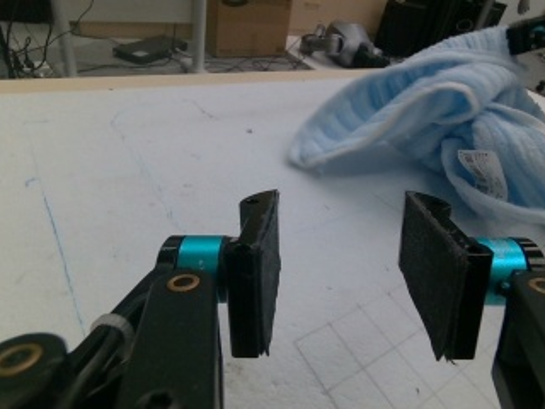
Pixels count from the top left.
Operator: Which lies at the greater depth: the towel at (489, 145) or the spot at pixel (17, 51)?
Robot: spot at pixel (17, 51)
Operator: Can you tell me whether the spot at pixel (179, 275) or the spot at pixel (230, 106) is closer to the camera?
Robot: spot at pixel (179, 275)
Operator: which one is more distant the spot at pixel (142, 239) or the spot at pixel (193, 283)
Robot: spot at pixel (142, 239)
Operator: How much distance lies between the spot at pixel (179, 275) and the towel at (489, 145), point to point in cm? Number only.
Robot: 23.3
Operator: Can you estimate how far the spot at pixel (142, 239) is from the spot at pixel (17, 51) in cm? Number only.
Robot: 193.8
Operator: Between the spot at pixel (230, 106) and the spot at pixel (9, 183), what's the distance in cm? Number only.
Robot: 17.6
Operator: Less than 15cm from the camera: is that where the spot at pixel (9, 183) is?
Robot: Nope
Operator: Less than 100cm between the lens and the spot at pixel (372, 55)?
Robot: Nope
